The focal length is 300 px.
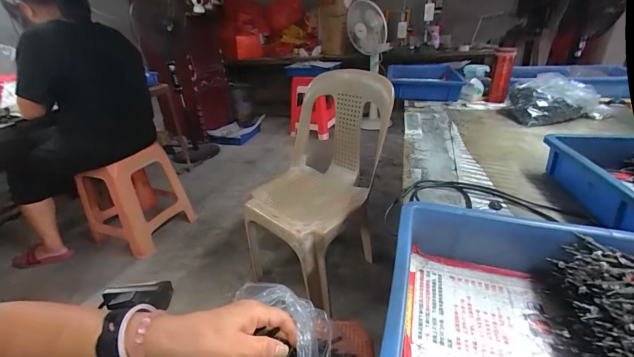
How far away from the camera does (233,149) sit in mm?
2623

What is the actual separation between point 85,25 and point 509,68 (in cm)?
162.5

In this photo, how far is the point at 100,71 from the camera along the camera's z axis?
1.31 metres

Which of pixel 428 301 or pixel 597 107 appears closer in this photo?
pixel 428 301

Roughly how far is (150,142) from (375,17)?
1.94 m

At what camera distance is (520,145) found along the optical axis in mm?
752

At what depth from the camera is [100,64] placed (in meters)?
1.29

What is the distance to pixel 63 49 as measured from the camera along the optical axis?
1201 mm

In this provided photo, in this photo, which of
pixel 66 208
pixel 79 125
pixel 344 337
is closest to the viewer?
pixel 344 337

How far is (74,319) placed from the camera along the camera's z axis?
304 millimetres

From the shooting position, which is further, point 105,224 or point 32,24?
point 105,224

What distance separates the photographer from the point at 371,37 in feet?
8.56

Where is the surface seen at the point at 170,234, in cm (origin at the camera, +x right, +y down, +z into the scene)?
(-76.3, 29.0, 154.2)

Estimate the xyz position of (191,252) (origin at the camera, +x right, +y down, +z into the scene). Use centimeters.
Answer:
(-61.0, 36.0, 144.1)

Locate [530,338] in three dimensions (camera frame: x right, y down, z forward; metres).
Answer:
(0.215, 0.161, 0.299)

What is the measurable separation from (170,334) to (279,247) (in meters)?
1.08

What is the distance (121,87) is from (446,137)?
4.618ft

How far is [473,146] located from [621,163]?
26.6 cm

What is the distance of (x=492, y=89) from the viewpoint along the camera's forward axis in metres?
1.08

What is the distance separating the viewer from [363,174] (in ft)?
6.73

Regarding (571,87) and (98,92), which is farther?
(98,92)

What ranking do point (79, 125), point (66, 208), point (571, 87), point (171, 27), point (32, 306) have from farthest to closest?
point (171, 27)
point (66, 208)
point (79, 125)
point (571, 87)
point (32, 306)

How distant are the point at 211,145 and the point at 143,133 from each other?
1200 mm
